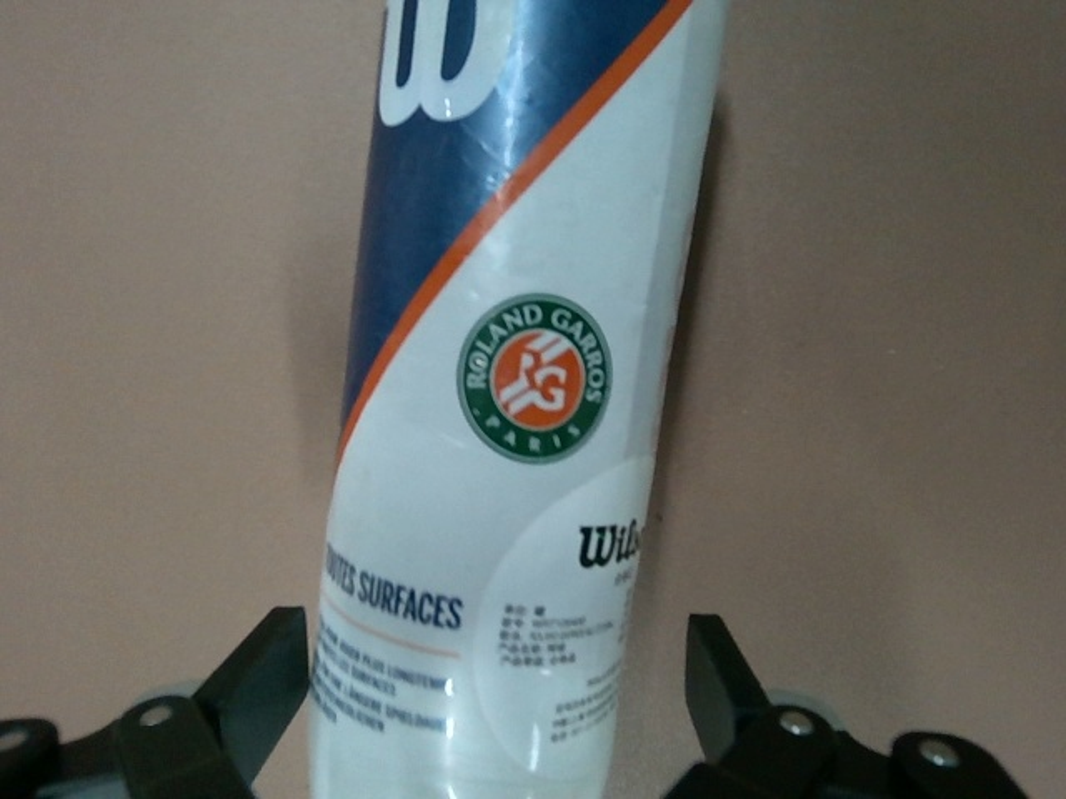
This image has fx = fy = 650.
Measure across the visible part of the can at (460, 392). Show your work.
Physical span ≈ 5.9 cm
Edge pixels: (345, 379), (658, 415)
Span in the image = √((658 - 345)² + (415 - 379)²) = 315 px
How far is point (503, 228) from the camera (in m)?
0.107
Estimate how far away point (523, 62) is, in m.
0.103
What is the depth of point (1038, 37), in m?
0.174
